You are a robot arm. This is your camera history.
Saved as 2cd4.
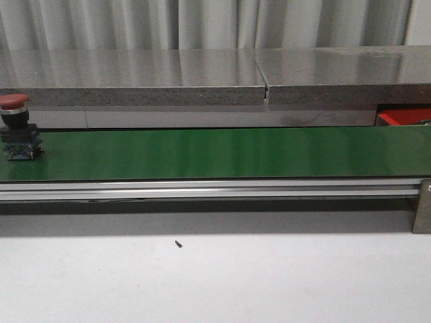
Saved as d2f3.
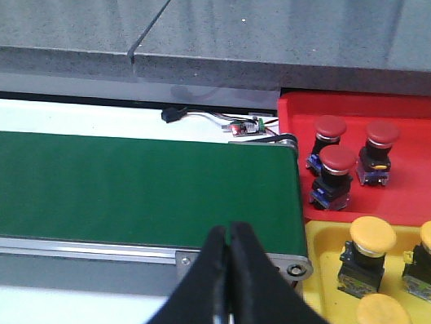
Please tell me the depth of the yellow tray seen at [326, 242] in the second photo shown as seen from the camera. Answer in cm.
Approximately 41.4 cm.

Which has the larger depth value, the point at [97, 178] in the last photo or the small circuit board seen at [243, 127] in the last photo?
The small circuit board seen at [243, 127] in the last photo is further.

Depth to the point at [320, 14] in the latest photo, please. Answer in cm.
It's roughly 71.3 cm from the lens.

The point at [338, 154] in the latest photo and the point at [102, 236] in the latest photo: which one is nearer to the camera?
The point at [102, 236] in the latest photo is nearer the lens.

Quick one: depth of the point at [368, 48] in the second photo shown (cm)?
It's about 59.4 cm away.

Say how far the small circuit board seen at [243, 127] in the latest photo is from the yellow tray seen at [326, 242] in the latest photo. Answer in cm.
It comes to 22.9 cm.

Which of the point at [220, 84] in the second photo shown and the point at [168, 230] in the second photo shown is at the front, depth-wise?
The point at [168, 230] in the second photo shown, it seems.

